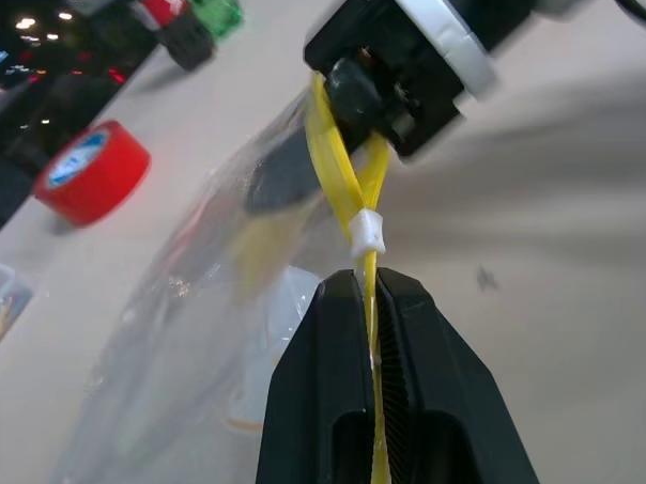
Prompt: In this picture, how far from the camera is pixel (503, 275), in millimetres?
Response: Approx. 167 millimetres.

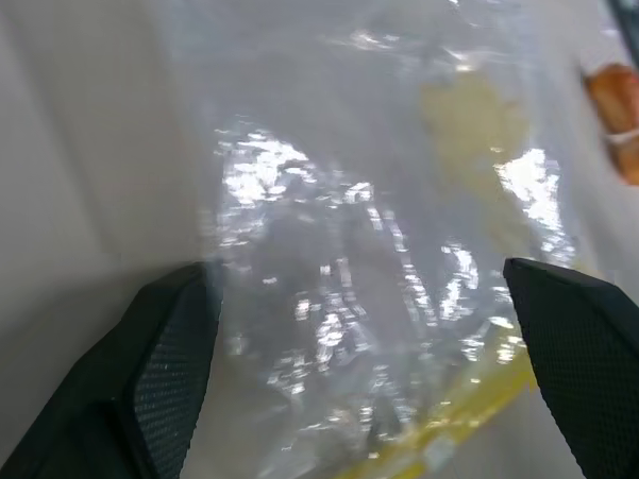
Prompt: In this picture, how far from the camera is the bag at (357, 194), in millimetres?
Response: Approx. 123 millimetres.

